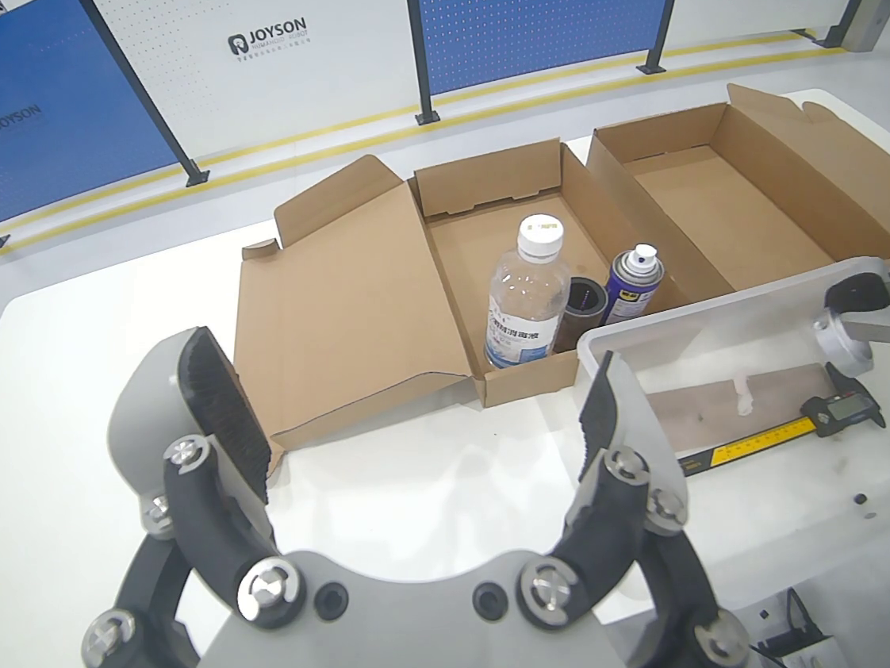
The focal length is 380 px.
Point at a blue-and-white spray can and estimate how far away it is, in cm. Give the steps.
Position in the image: (634, 277)
Edge pixels: (609, 276), (651, 297)
Apparent span = √((651 - 609)² + (297 - 276)²) = 47 px
Physical span ≈ 4.1 cm
Depth = focal length · physical span / apparent span = 380 · 4.1 / 47 = 33.1 cm
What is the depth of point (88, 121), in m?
1.982
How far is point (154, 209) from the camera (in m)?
2.239
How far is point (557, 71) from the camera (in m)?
2.296
